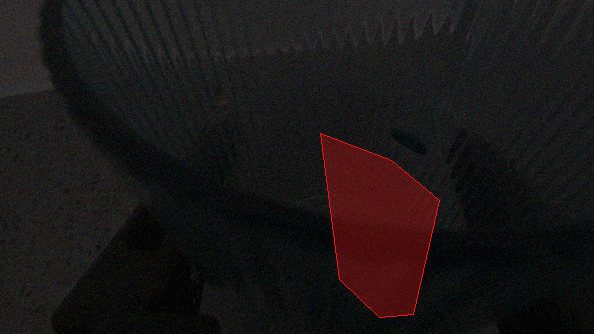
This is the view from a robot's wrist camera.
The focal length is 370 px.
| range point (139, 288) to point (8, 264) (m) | 0.134 |
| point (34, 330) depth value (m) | 0.149 |
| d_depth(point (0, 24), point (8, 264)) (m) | 0.032 |
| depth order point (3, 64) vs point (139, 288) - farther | point (3, 64) |
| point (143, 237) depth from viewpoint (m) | 0.082 |
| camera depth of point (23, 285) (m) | 0.159 |
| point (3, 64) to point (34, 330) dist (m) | 0.152 |
